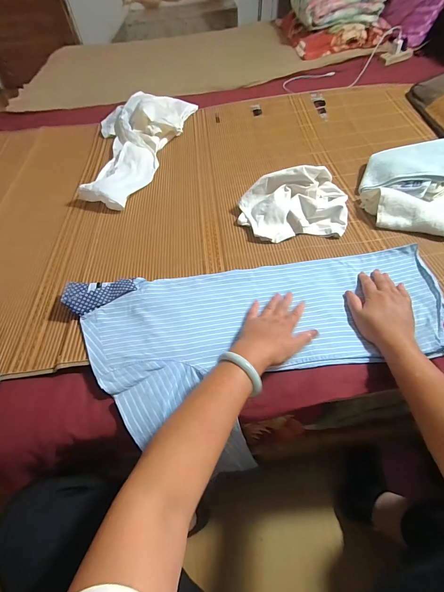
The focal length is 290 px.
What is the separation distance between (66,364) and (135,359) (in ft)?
0.39

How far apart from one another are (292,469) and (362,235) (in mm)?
590

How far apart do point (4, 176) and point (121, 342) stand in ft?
2.60

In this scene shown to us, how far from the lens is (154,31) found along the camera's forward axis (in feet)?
6.99

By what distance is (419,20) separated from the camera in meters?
1.26

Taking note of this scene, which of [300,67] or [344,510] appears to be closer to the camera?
[344,510]

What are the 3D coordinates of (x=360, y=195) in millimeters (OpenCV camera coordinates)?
(355, -258, 751)

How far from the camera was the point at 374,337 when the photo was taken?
0.50m

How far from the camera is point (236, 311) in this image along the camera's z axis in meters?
0.55

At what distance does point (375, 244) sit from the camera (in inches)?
25.83

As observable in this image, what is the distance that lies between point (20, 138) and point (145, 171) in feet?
1.71

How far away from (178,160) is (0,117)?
32.12 inches

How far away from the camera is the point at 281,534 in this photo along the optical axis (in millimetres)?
688

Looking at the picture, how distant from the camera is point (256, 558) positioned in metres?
0.67

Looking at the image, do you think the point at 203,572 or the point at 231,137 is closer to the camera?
the point at 203,572

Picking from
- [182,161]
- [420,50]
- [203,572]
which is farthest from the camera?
[420,50]

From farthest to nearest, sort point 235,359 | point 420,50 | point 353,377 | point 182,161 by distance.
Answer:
point 420,50, point 182,161, point 353,377, point 235,359

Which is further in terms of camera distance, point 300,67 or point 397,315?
point 300,67

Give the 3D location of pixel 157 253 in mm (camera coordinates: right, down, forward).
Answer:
(-150, -98, 679)

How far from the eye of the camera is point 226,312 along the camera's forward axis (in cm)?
55.1

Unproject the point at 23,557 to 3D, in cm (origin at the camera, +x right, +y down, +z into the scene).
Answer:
(-24.5, 32.4, 36.2)

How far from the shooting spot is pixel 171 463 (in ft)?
0.97

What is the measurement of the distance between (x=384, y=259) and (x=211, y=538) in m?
0.74
